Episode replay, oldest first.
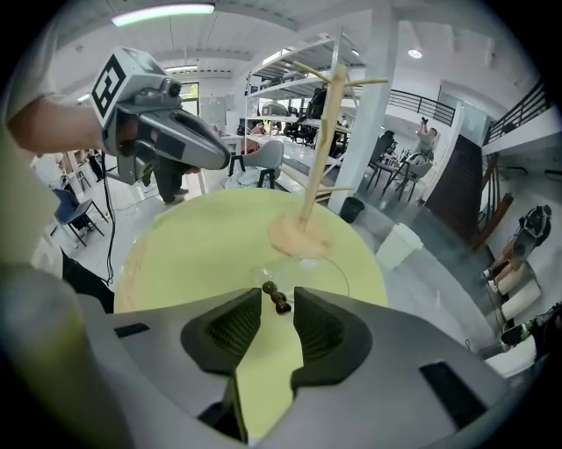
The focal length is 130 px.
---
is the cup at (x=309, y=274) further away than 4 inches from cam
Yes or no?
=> Yes
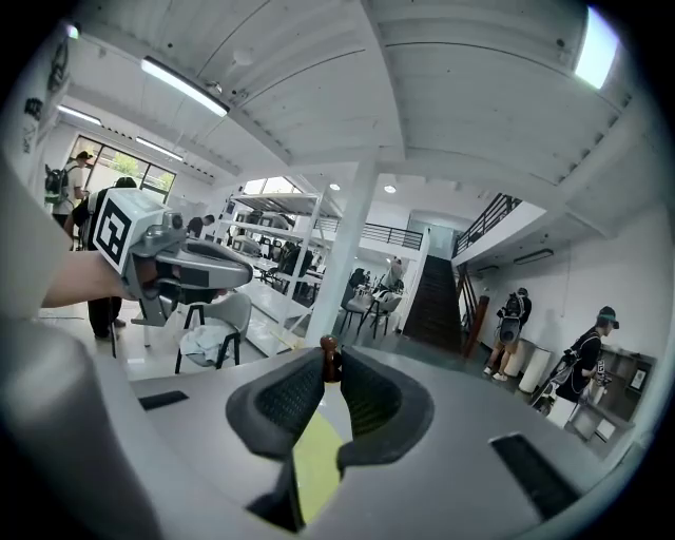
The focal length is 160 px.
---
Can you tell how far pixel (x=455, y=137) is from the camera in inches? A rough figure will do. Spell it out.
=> Forty-five inches
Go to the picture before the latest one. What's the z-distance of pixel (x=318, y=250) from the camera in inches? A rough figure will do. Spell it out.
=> Twelve inches
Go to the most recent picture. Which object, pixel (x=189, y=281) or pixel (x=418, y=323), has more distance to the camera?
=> Pixel (x=418, y=323)
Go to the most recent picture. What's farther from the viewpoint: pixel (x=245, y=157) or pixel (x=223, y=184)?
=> Pixel (x=223, y=184)
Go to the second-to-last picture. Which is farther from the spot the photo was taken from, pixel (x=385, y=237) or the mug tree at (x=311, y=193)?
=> Pixel (x=385, y=237)
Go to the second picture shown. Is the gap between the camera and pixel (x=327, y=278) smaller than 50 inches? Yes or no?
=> No
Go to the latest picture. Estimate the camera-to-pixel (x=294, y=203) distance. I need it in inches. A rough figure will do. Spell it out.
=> Seventy-four inches
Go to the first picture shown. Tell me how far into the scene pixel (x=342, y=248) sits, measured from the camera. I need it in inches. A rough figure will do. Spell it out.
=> Twelve inches
